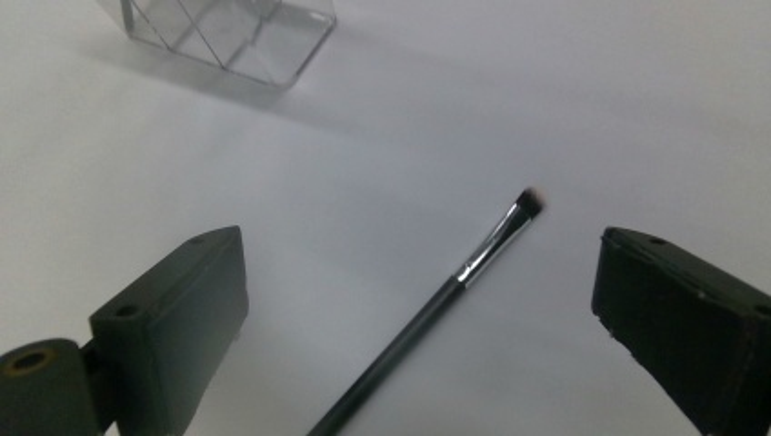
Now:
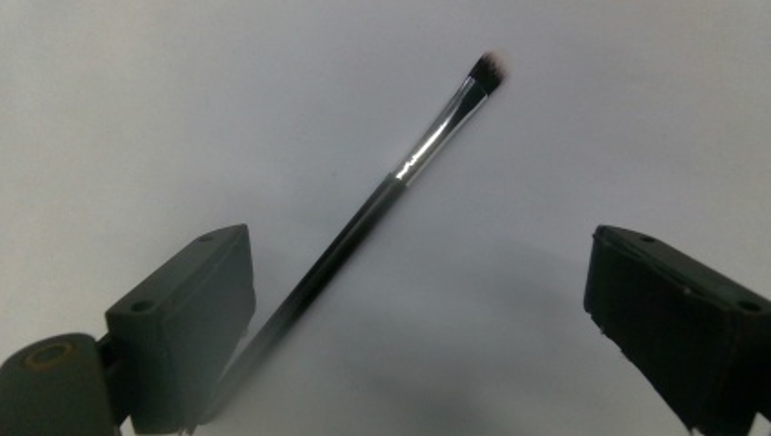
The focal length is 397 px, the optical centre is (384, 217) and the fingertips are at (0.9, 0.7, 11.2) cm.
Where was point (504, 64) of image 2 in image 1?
[543, 196]
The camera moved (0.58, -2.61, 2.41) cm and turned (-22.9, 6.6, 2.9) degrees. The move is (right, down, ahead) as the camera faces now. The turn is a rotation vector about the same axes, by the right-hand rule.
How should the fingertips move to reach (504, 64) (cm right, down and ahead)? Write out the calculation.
Same point in image 1: (543, 196)
Lens distortion: small
Without the rotation = (543, 196) rotated by (22.9, -6.6, -2.9) degrees = (500, 21)
Shift in y = 21 - 64 = -43 px
Pixels from centre = 21 - 217 = -196 px
Depth = (focal length × move down - pixels from centre × move ahead) / shift = (397 × (-2.61) - (-196) × 2.41) / (-43) = (-1036.17 - (-472.36)) / (-43) = -563.81 / (-43) = 13.1 cm
Right of the camera = (x - centre x) × depth / focal length = (504 - 384) × 13.1 / 397 = 4.0 cm
Down from the camera = (y - centre y) × depth / focal length = (64 - 217) × 13.1 / 397 = -5.0 cm
From the fingertips = (right, down, depth) - fingertips = (4.0, -5.0, 13.1) - (0.9, 0.7, 11.2) = (3.1, -5.7, 1.9) cm
Would the fingertips close on that exact spot? no
